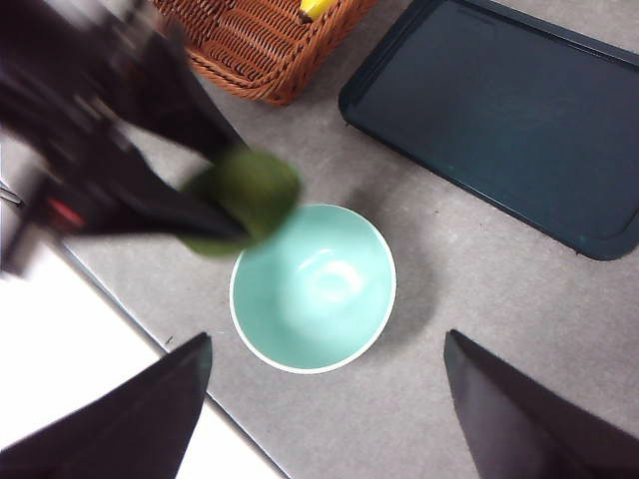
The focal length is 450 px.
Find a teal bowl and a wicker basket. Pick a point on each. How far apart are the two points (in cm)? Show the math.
Teal bowl: pixel (314, 289), depth ≈ 36.6 cm
Wicker basket: pixel (252, 47), depth ≈ 45.9 cm
Gap across the image ≈ 24.5 cm
Depth gap = 45.9 - 36.6 = 9.3 cm
Distance = √(gap across the image² + depth gap²) = √(24.5² + 9.3²) = 26.2 cm
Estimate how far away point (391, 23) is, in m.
0.44
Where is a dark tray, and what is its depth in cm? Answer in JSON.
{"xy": [511, 104], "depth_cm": 37.5}
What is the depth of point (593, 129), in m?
0.35
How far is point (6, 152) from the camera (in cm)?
51.9
